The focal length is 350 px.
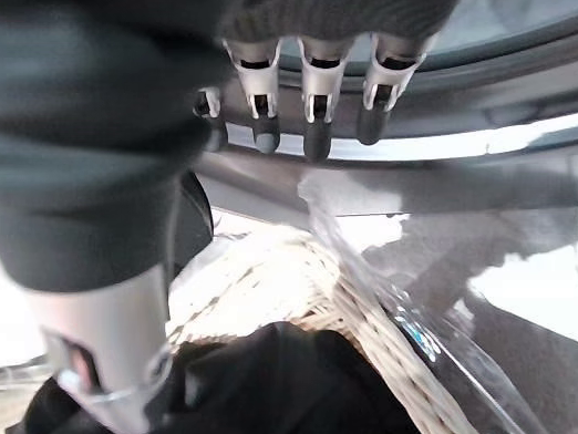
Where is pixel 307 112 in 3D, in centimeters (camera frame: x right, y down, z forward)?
(0.9, -5.1, 17.3)

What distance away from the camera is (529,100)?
0.745 ft

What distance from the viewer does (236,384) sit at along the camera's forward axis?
138 millimetres

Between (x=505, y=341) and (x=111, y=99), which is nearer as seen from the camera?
(x=111, y=99)

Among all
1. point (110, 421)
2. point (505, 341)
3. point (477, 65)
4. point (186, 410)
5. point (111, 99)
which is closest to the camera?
point (111, 99)

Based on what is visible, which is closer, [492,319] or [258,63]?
[258,63]

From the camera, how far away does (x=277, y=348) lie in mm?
152

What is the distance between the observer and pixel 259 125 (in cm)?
17.4

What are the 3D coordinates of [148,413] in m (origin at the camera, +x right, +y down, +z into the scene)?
(-0.034, 0.047, 0.081)

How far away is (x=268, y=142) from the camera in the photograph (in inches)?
7.10

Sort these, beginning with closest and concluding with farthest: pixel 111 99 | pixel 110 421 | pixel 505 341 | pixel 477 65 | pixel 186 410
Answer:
pixel 111 99 < pixel 110 421 < pixel 186 410 < pixel 477 65 < pixel 505 341

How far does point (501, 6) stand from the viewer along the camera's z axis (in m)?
0.194

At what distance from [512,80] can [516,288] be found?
38.7 centimetres

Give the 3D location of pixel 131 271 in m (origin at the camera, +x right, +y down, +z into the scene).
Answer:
(-0.029, 0.010, 0.064)

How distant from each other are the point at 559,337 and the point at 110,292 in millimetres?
591

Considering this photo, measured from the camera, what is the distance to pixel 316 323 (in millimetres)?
218

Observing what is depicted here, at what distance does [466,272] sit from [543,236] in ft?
0.344

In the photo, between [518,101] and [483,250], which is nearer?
[518,101]

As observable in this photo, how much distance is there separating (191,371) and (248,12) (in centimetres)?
12.4

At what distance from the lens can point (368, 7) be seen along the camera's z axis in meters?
0.075

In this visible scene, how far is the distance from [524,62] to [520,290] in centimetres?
40.0

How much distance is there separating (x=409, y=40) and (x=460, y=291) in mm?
517

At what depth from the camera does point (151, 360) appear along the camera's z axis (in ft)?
0.246
